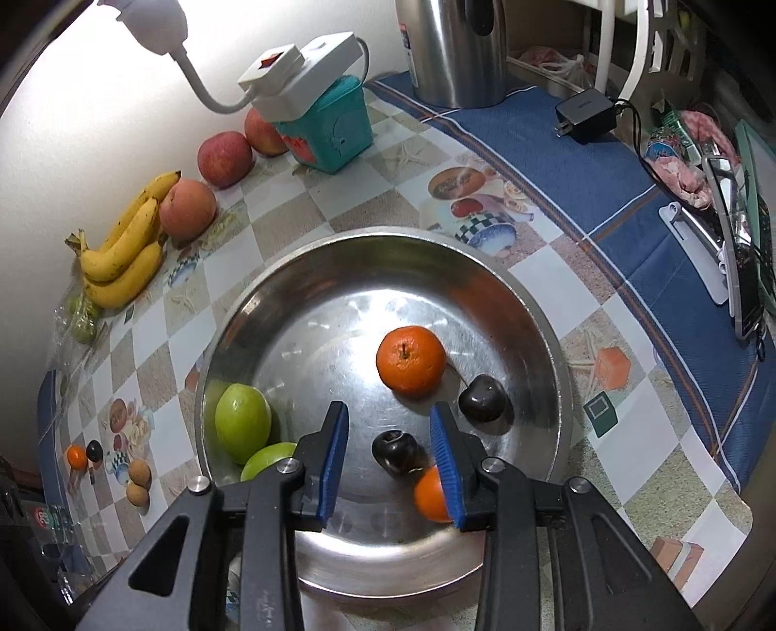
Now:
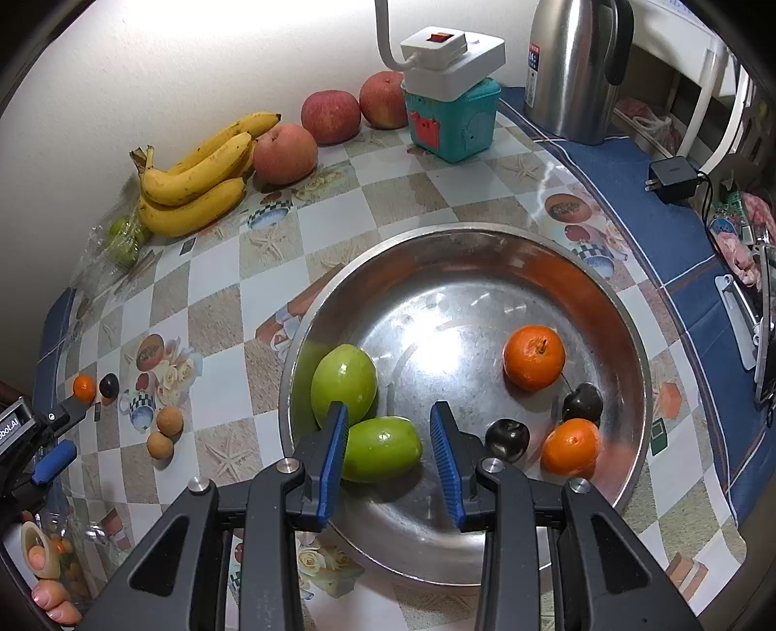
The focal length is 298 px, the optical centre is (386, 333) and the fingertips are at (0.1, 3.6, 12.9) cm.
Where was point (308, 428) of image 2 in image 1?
[227, 463]
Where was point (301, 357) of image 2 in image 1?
[207, 400]
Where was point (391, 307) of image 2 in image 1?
[278, 336]
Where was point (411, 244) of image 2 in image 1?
[282, 272]
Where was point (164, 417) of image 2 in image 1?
[133, 470]
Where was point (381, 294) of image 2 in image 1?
[267, 325]
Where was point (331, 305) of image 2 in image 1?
[223, 347]
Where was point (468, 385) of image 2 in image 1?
[355, 399]
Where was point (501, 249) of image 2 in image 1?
[371, 253]
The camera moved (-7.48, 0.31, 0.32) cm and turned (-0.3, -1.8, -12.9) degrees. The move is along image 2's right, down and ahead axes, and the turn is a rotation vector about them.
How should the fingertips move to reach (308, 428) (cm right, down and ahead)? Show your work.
In image 1: (227, 463)
Lens distortion: too large to triangulate
Estimated depth ≈ 16.8 cm
Right of the camera ≈ -4.7 cm
Down from the camera ≈ 5.7 cm
From the fingertips = (right, down, depth) - fingertips = (-4.7, 5.7, 16.8) - (0.1, 3.6, 12.9) = (-4.8, 2.1, 3.9) cm
Between the fingers? no
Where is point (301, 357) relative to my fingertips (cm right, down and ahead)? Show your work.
In image 1: (207, 400)
Lens distortion: too large to triangulate
Estimated depth ≈ 17.6 cm
Right of the camera ≈ -5.2 cm
Down from the camera ≈ 1.4 cm
From the fingertips = (right, down, depth) - fingertips = (-5.2, 1.4, 17.6) - (0.1, 3.6, 12.9) = (-5.3, -2.2, 4.7) cm
Between the fingers? no
